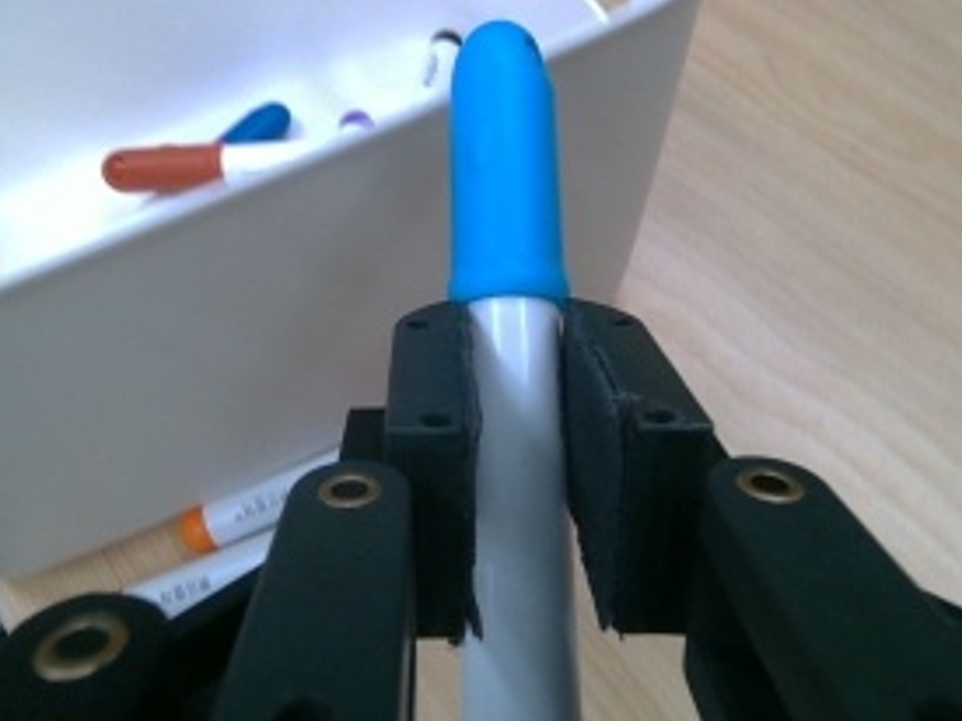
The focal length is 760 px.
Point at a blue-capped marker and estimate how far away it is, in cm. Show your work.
Position in the image: (505, 190)
Opposite edges: (453, 161), (557, 161)
Span in the image = 557 - 453 = 104 px
Actual span ≈ 1.4 cm
Distance = focal length * actual span / span in the image = 760 * 1.4 / 104 = 10.2 cm
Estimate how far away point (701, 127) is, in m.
0.30
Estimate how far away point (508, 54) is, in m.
0.11
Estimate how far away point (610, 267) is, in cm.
22.8
